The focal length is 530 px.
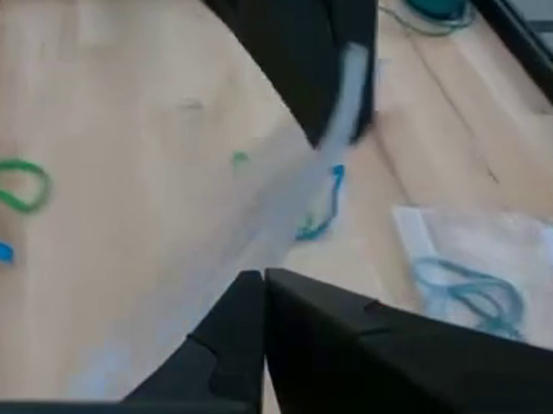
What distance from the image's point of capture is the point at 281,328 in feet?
0.262

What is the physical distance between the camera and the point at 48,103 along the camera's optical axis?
0.380 meters

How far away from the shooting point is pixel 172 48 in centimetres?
44.5

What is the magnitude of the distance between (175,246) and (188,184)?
0.168 feet

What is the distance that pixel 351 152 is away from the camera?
0.415 m

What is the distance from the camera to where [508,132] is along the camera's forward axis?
46.7cm

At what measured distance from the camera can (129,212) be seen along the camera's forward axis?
1.120 ft

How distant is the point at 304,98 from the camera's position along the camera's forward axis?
0.346ft

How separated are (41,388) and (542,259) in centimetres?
33.8

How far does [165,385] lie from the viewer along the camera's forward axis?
0.061m

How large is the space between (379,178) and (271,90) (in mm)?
114

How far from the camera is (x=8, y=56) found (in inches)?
15.77

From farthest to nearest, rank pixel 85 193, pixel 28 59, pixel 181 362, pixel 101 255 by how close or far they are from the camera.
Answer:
pixel 28 59
pixel 85 193
pixel 101 255
pixel 181 362

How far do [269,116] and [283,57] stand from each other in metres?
0.317

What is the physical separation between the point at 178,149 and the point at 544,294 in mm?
268

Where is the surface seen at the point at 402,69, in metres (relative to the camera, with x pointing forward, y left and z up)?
(0.490, -0.111, 0.124)

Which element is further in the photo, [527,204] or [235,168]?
[527,204]

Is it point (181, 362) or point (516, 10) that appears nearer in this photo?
point (181, 362)

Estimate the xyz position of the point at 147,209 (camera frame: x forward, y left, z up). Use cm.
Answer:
(34.6, 8.7, -0.2)

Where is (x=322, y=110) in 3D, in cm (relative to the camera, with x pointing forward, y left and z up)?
(10.2, -0.8, 1.9)

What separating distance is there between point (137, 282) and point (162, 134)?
0.405 ft

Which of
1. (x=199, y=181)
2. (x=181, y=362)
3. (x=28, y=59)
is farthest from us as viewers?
(x=28, y=59)

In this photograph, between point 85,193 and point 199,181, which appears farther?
point 199,181
